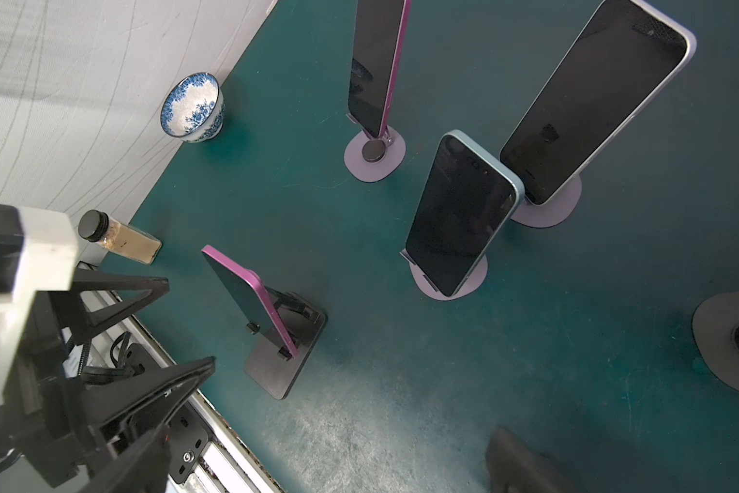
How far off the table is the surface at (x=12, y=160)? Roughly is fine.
It's 17 cm up.
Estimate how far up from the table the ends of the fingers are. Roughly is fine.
I'd estimate 29 cm.
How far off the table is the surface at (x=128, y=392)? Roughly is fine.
It's 23 cm up.
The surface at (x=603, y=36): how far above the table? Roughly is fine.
Its height is 16 cm.
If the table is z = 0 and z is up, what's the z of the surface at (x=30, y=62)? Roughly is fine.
It's 22 cm up.
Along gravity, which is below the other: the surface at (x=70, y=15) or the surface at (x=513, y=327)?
The surface at (x=513, y=327) is lower.
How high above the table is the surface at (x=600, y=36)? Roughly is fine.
It's 16 cm up.
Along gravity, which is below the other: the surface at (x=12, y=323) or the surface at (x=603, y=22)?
It's the surface at (x=603, y=22).
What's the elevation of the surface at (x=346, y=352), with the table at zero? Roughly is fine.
Its height is 0 cm.
